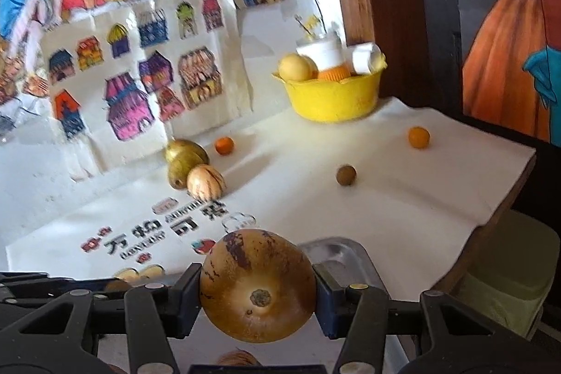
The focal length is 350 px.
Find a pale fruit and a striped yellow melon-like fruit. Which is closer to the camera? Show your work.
Pale fruit: at (295, 68), depth ~ 54.7 cm
Striped yellow melon-like fruit: at (256, 282), depth ~ 11.5 cm
Comparison: 11.5 < 54.7
Answer: striped yellow melon-like fruit
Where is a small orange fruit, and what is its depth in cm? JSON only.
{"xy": [418, 134], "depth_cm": 47.4}
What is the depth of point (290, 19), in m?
0.647
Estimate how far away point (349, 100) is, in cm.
55.9
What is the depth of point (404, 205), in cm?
38.0
